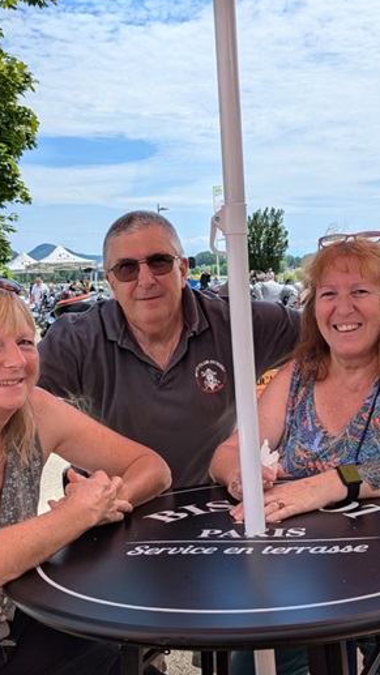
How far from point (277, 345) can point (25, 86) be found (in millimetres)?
9110

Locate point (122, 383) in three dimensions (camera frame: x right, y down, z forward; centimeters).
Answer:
(-23, 16, 269)

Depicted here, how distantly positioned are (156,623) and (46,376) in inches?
65.5

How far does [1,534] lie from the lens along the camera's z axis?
5.21 feet

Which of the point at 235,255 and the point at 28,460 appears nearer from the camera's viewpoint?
the point at 235,255

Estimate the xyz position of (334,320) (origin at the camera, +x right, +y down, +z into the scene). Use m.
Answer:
(0.41, -0.05, 2.28)

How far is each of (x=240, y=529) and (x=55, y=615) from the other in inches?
21.3

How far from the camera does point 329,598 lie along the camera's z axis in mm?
1260

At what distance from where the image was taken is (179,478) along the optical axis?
8.88 ft

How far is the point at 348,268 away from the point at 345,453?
53 centimetres

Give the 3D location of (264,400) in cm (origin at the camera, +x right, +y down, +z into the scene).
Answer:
(23, 19, 244)

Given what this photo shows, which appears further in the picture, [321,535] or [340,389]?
[340,389]

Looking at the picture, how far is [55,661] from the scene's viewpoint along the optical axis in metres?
1.87

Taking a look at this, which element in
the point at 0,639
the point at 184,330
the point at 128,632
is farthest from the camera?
the point at 184,330

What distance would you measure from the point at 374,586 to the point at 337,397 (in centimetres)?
104

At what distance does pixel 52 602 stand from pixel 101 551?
1.00ft

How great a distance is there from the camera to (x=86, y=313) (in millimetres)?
2921

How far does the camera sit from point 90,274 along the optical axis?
47.1 meters

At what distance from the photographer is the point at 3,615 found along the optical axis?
1.88 meters

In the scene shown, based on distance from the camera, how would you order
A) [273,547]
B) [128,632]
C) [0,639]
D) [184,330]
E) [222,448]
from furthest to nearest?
[184,330] → [222,448] → [0,639] → [273,547] → [128,632]

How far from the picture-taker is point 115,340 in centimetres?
272

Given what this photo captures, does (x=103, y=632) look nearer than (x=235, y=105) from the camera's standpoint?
Yes

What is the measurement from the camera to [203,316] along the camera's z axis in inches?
110
